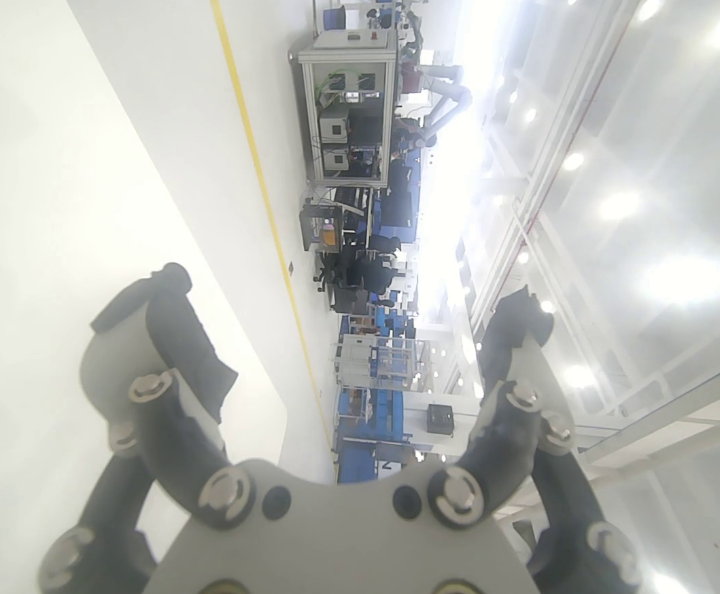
How much farther point column 564, row 221 is than point column 646, row 475 from the camera: 0.86m.
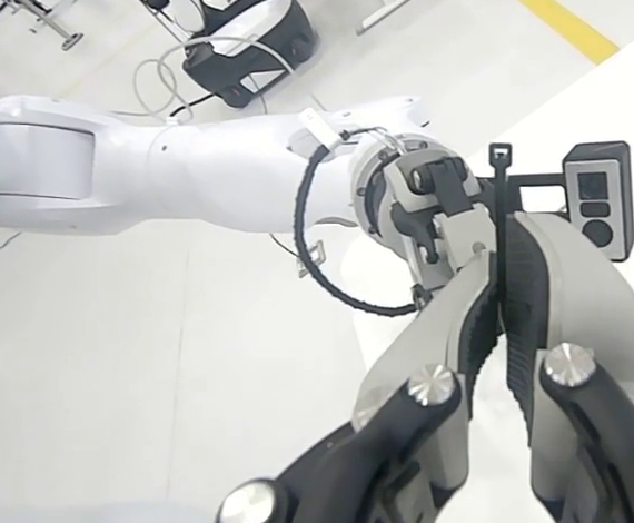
How much farther point column 501, row 120 is than point column 561, row 318 from the camera: 1.58m.
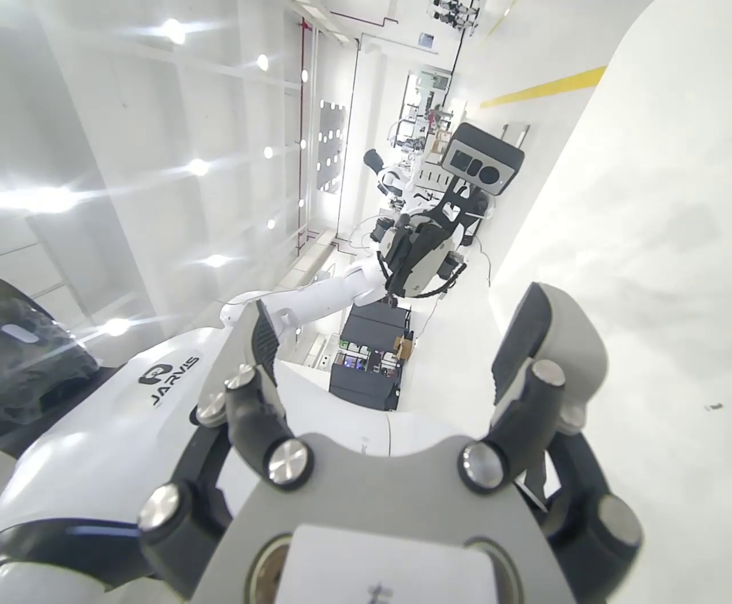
How much farther point column 92, row 307 is than point column 583, row 249 from the camera: 3.50m.
